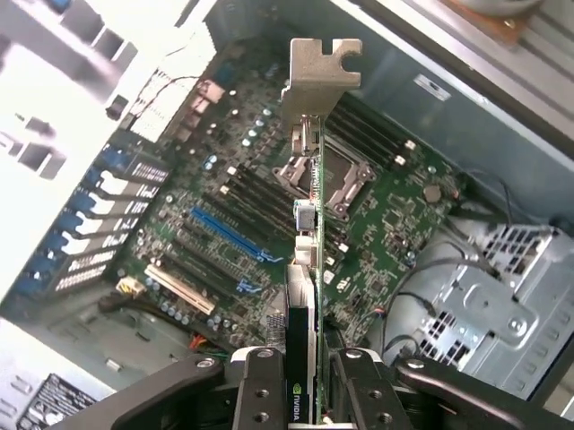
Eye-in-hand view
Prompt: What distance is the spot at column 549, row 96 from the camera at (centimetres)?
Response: 42.3

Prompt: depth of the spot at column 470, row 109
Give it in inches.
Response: 10.7

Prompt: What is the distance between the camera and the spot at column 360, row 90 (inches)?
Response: 15.0

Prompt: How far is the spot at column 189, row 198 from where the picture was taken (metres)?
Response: 0.399

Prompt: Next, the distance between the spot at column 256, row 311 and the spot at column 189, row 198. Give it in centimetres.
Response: 14.9

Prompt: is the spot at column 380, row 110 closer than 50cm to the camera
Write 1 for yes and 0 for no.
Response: 1

